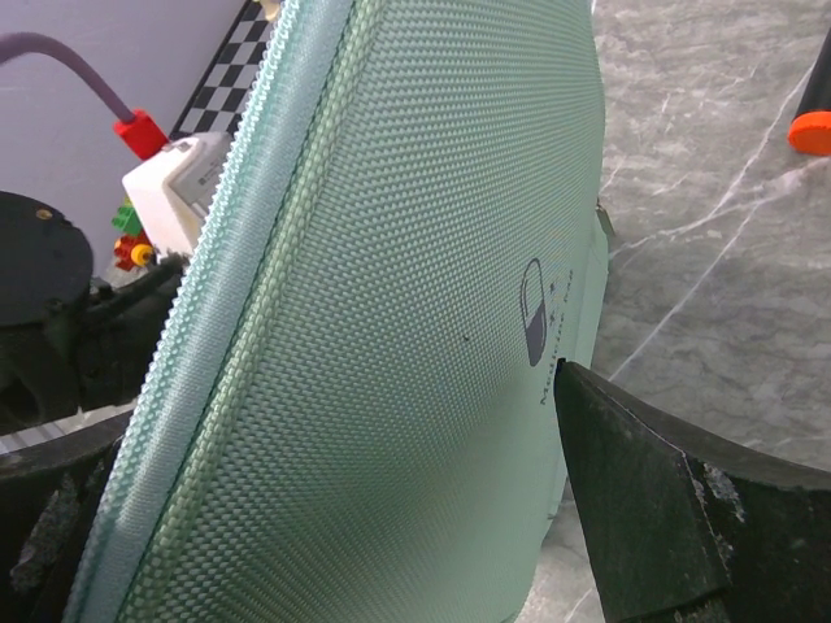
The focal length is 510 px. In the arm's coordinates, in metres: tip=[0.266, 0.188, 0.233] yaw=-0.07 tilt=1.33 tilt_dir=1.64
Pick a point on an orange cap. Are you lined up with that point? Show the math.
Orange cap: pixel (809, 135)
Going straight down, the gripper lands at: (587, 460)
Gap right in the picture ≈ 0.162 m
Gap up in the picture ≈ 0.179 m
Picture right, in the arm's axes = (cos(yaw), sin(yaw)) = (cos(-0.07), sin(-0.07)) = (0.998, -0.070)
Picture up, in the arm's axes = (-sin(yaw), cos(yaw)) = (0.070, 0.998)
Move = gap right × picture right + gap up × picture up = 0.162 × (0.998, -0.070) + 0.179 × (0.070, 0.998) = (0.174, 0.167) m
New position = tip + move = (0.266, 0.188) + (0.174, 0.167) = (0.440, 0.355) m
Distance to move = √(0.174² + 0.167²) = 0.241 m
Lined up (within 0.02 m)? 0.241 ≥ 0.02, so no
